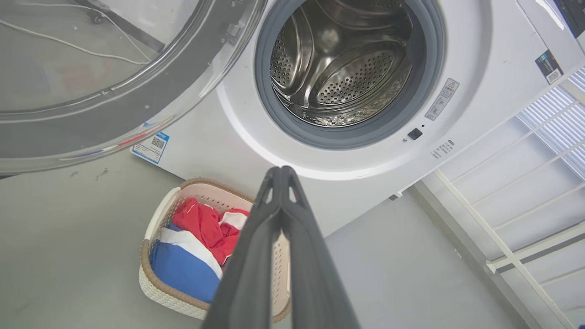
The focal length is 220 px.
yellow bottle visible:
no
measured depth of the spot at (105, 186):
20 in
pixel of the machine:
(457, 45)
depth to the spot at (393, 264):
39 in
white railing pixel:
(501, 245)
